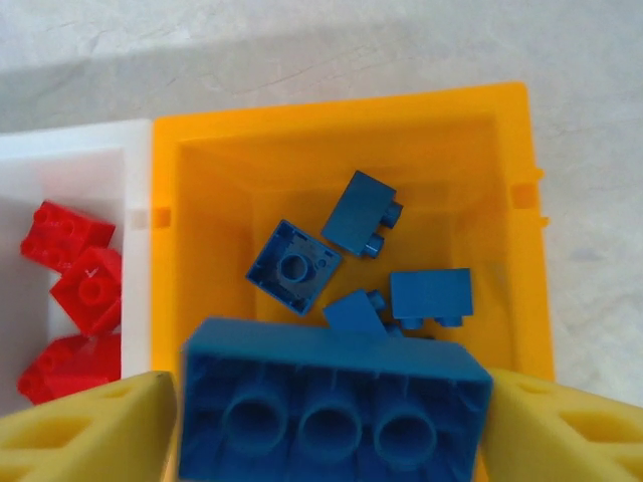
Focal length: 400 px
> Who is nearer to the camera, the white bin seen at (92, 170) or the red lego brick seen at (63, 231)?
The white bin is the nearer one.
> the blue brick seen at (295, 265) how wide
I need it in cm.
I'd say 3.2 centimetres.
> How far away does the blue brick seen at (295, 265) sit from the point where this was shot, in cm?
17.7 centimetres or so.
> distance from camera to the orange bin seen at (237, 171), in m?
Its depth is about 0.159 metres.
